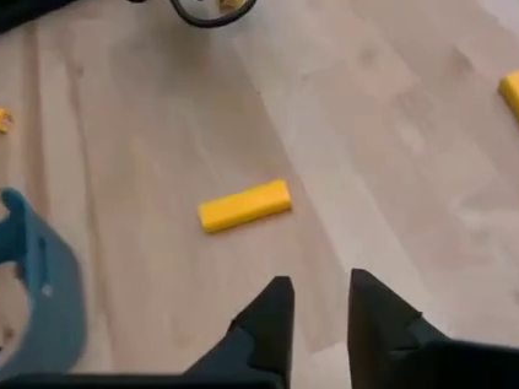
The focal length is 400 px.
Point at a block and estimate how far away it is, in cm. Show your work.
Position in the image: (236, 210)
Opposite edges: (202, 220), (288, 193)
Apparent size = √((288 − 202)² + (220 − 193)²) = 90 px
Actual size ≈ 7.4 cm
Depth = focal length × actual size / apparent size = 400 × 7.4 / 90 = 32.9 cm
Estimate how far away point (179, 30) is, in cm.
47.3
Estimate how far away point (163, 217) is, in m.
0.354
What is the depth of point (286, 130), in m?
0.369
